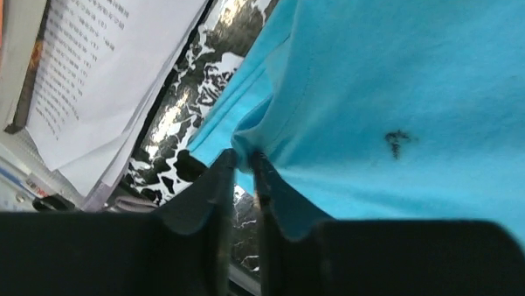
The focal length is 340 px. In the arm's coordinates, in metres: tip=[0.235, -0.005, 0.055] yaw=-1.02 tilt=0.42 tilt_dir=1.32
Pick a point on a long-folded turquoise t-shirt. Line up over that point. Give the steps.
Long-folded turquoise t-shirt: at (379, 86)
Going straight down, the gripper lands at: (258, 131)
Gap right in the picture ≈ 0.052 m
Gap up in the picture ≈ 0.028 m
Picture right, in the arm's axes = (cos(yaw), sin(yaw)) = (cos(-1.02), sin(-1.02)) = (0.523, -0.852)
Picture up, in the arm's axes = (-sin(yaw), cos(yaw)) = (0.852, 0.523)
Move = gap right × picture right + gap up × picture up = 0.052 × (0.523, -0.852) + 0.028 × (0.852, 0.523) = (0.051, -0.030) m
Target = tip + move = (0.235, -0.005) + (0.051, -0.030) = (0.286, -0.035) m
Length of the move = √(0.051² + (-0.030)²) = 0.059 m
Lined up before moving (within 0.02 m)? 0.059 ≥ 0.02, so no
